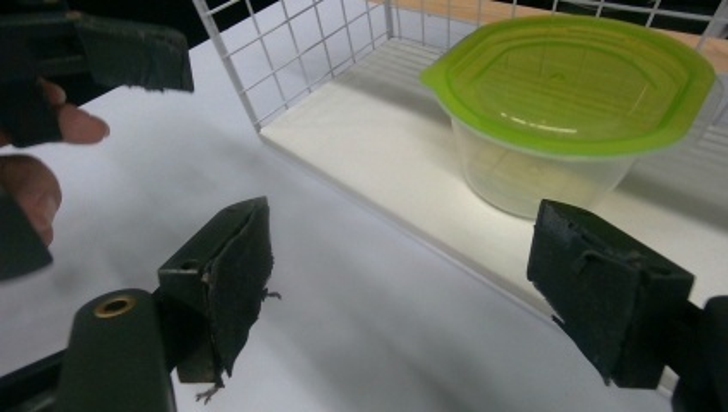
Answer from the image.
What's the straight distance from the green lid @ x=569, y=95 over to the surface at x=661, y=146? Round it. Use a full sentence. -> A straight line from the green lid @ x=569, y=95 to the surface at x=661, y=146 would be 5 cm long.
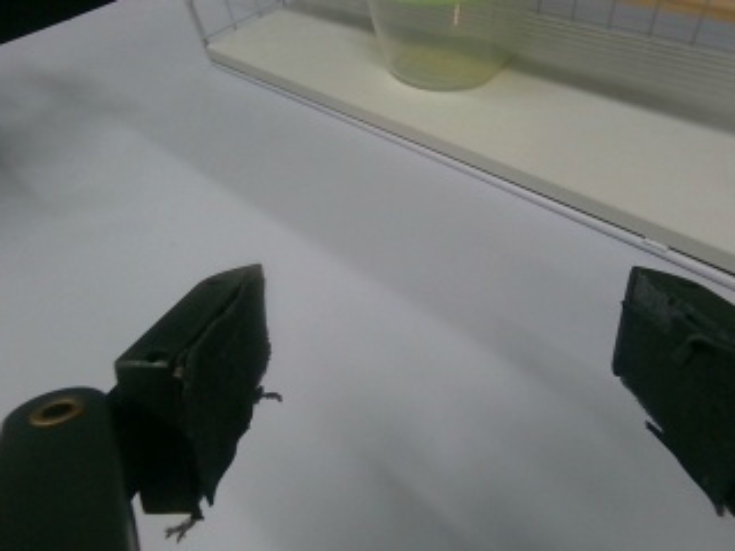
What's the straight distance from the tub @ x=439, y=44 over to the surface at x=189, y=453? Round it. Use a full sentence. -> A straight line from the tub @ x=439, y=44 to the surface at x=189, y=453 would be 25 cm long.
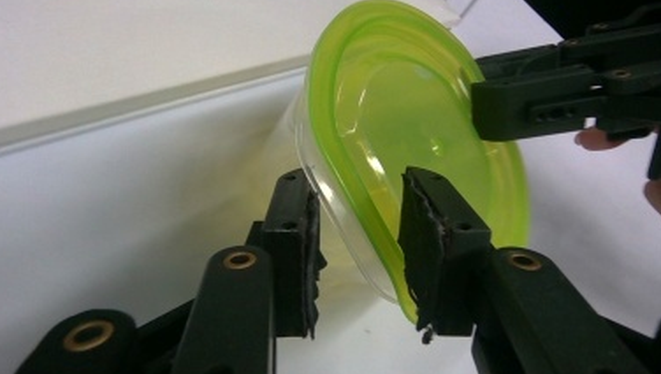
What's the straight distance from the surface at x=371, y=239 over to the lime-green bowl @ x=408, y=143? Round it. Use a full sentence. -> A straight line from the surface at x=371, y=239 to the lime-green bowl @ x=408, y=143 would be 6 cm long.
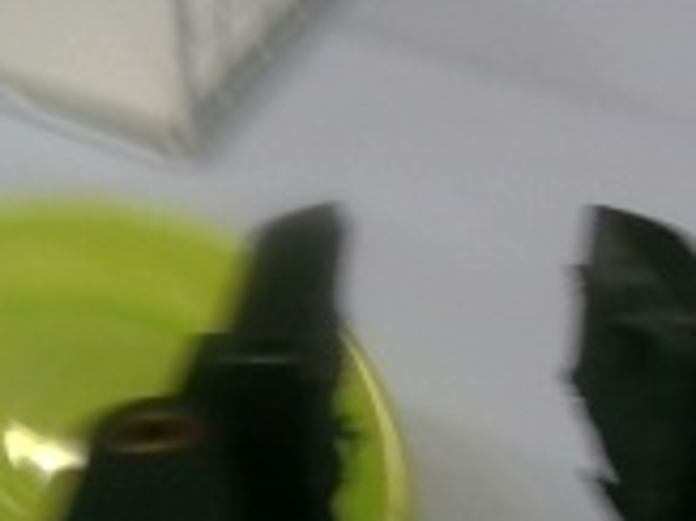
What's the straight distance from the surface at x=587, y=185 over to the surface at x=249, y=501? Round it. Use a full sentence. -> A straight line from the surface at x=587, y=185 to the surface at x=249, y=501 would be 20 cm long.
